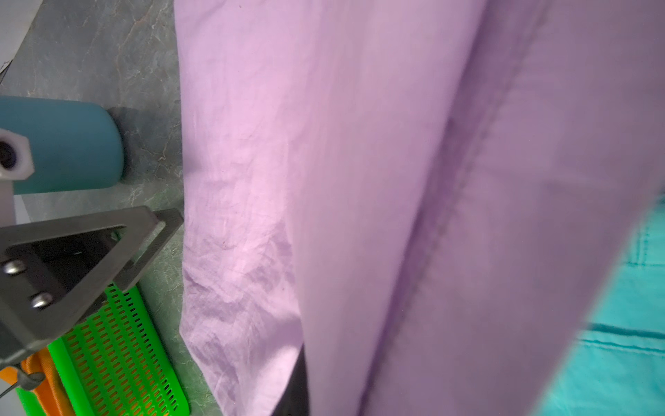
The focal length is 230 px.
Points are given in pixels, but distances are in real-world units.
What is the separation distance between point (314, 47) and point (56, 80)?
0.434 meters

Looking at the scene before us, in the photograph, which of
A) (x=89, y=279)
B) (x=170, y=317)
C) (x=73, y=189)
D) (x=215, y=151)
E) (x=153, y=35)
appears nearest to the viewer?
(x=89, y=279)

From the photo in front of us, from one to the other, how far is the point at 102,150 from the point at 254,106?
242mm

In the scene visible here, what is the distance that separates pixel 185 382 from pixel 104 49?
1.332 feet

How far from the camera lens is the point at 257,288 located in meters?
0.170

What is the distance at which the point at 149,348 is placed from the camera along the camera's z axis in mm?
310

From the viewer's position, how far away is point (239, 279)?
0.180 meters

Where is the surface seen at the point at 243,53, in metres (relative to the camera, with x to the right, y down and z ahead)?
(-0.056, -0.091, 0.150)

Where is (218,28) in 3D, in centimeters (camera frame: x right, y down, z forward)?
(-7.9, -11.5, 16.3)

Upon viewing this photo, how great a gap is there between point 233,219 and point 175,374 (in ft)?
0.998

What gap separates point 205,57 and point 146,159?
16.6cm

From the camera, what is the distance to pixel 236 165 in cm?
16.6

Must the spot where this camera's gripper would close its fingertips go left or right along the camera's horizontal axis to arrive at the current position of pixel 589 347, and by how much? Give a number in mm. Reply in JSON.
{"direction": "right", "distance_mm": 112}

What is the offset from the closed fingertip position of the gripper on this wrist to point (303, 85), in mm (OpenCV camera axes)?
(-16, -113, 36)

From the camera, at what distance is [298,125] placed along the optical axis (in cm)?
13.6

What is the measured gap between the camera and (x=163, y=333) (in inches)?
12.82

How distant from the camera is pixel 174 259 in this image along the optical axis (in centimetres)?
28.2

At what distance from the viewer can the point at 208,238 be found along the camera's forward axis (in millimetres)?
201

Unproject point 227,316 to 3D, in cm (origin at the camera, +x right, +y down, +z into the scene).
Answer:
(-8.6, 8.6, 19.3)

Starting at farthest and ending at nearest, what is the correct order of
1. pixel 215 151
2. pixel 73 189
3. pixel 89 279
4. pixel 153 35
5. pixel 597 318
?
pixel 73 189 → pixel 153 35 → pixel 215 151 → pixel 89 279 → pixel 597 318

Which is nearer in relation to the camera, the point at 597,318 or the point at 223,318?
the point at 597,318

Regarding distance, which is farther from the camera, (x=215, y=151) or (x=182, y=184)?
(x=182, y=184)

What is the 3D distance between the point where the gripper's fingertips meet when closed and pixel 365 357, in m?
0.039

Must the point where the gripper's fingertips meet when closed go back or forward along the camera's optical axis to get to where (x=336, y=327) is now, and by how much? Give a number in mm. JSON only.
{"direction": "forward", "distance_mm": 46}

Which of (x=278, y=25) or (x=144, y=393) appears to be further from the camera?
(x=144, y=393)

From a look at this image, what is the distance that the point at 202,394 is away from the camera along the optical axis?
312mm

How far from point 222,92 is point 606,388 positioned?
255 mm
